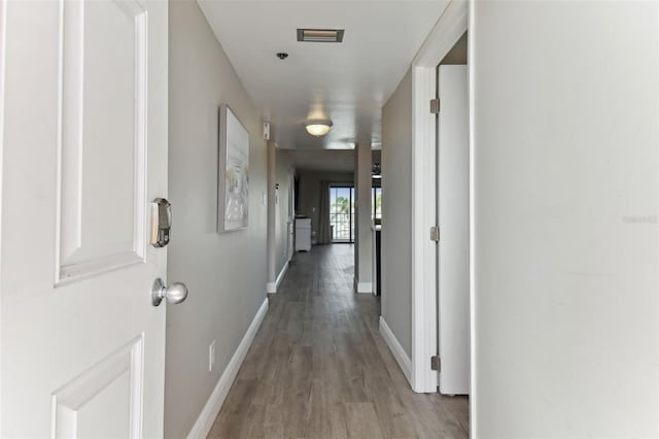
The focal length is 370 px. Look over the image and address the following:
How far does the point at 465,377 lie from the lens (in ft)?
7.71

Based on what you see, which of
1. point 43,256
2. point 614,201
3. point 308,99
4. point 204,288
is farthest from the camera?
point 308,99

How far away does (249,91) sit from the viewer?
3018 mm

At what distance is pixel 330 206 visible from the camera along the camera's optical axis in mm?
13164

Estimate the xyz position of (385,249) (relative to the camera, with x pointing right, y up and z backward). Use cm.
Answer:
(53, -29, -346)

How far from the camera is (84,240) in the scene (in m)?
0.63

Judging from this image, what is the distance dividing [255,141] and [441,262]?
82.3 inches

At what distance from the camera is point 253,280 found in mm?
3463

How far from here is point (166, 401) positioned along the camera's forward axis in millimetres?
1425

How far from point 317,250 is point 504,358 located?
9878mm

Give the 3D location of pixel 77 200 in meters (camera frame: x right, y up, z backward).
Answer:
(-0.42, 0.03, -0.61)

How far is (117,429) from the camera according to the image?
0.73m

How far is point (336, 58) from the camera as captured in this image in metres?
2.40

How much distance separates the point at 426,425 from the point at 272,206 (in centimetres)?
372

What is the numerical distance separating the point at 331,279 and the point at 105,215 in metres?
5.83

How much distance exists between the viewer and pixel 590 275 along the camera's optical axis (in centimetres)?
88

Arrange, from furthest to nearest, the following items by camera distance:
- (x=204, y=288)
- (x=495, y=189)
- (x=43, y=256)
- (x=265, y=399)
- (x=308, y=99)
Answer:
(x=308, y=99), (x=265, y=399), (x=204, y=288), (x=495, y=189), (x=43, y=256)

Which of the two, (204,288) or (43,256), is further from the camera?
(204,288)

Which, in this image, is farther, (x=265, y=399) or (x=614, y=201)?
(x=265, y=399)

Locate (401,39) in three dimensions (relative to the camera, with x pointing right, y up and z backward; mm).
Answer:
(417, 1048, -2150)

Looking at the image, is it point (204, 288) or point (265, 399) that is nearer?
point (204, 288)

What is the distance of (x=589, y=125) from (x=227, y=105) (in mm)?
1906

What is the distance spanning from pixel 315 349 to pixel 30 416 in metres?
2.78
